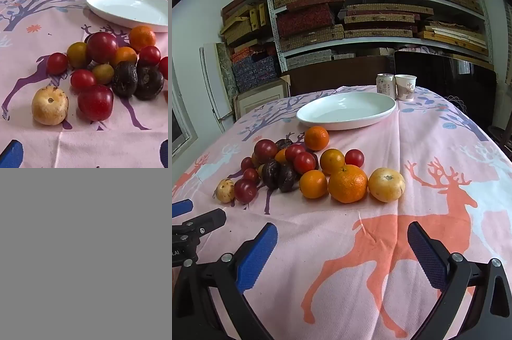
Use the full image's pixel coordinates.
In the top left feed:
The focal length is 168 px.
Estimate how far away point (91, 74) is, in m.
0.199
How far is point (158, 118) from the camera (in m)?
0.188
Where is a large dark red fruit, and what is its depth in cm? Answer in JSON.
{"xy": [95, 102], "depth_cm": 16.6}
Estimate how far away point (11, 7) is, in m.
0.403
